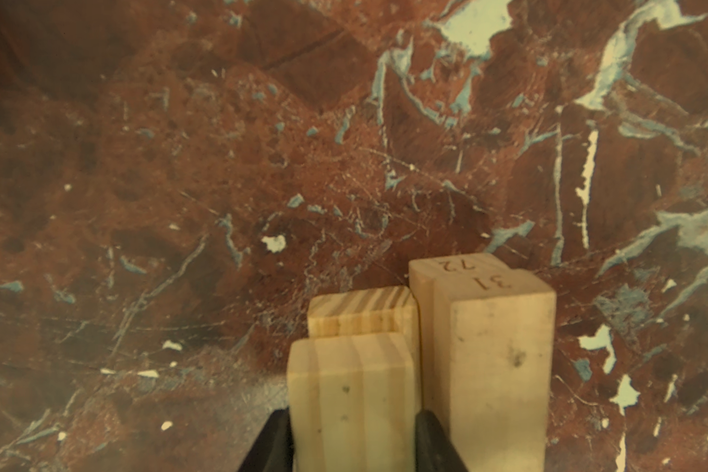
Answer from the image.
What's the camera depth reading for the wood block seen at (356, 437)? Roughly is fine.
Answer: approx. 8 centimeters
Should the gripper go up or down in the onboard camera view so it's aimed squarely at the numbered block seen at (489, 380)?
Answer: up
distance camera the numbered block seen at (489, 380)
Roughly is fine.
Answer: approx. 9 centimeters
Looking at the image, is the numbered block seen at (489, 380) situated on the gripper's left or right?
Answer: right
